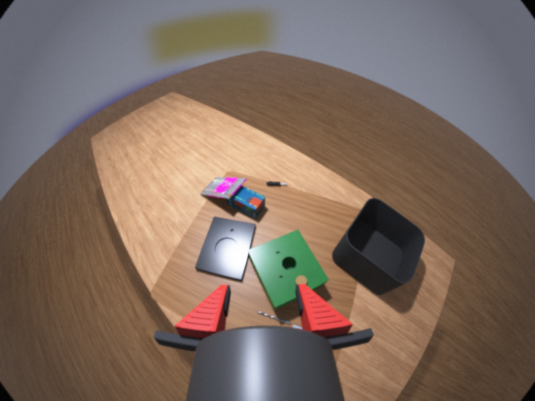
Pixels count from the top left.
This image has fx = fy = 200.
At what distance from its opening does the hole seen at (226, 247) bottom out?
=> 0.004 meters.
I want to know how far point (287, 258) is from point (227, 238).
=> 0.138 meters.
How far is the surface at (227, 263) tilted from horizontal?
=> 0 deg.
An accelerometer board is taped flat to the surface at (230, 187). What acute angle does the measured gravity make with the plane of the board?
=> 65 deg.
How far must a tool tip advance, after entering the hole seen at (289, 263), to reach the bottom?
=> 0.028 meters.
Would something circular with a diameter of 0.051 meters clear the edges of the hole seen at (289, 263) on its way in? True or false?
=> False.
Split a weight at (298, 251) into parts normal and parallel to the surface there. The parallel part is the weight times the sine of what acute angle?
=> 0 deg.
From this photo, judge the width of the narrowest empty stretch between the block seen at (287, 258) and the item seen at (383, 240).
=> 0.050 meters.
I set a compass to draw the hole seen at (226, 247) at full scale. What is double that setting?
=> 0.049 meters.
